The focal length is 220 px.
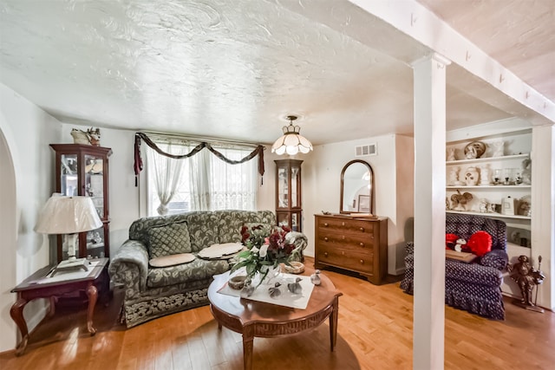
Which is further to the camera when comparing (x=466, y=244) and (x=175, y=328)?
(x=466, y=244)

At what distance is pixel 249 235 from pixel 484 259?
2680 mm

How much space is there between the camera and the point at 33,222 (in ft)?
7.10

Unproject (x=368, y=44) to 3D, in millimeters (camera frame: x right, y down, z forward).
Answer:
(427, -662, 1035)

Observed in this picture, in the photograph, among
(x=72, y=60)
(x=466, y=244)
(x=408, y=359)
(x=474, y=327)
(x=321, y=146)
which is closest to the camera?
(x=72, y=60)

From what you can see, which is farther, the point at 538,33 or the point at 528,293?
the point at 528,293

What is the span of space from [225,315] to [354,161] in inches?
128

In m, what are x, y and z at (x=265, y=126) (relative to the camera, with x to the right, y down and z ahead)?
(-0.16, -0.82, 3.06)

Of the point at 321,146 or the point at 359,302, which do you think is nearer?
the point at 359,302

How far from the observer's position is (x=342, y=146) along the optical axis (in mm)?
4168

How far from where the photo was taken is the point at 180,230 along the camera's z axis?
3014 millimetres

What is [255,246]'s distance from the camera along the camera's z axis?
1.87 m

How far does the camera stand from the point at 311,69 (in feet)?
5.15

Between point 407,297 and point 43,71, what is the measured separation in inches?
165

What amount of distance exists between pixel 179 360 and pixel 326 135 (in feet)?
11.1

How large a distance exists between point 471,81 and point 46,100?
11.6 feet

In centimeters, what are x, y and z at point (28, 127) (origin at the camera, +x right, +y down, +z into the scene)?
(-240, -55, 212)

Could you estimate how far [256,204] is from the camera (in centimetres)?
418

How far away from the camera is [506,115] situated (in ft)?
8.57

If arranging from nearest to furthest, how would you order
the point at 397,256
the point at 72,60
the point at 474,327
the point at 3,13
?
the point at 3,13 → the point at 72,60 → the point at 474,327 → the point at 397,256

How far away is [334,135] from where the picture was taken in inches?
145

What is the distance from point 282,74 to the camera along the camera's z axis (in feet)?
5.36

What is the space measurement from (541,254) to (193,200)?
4.47 m
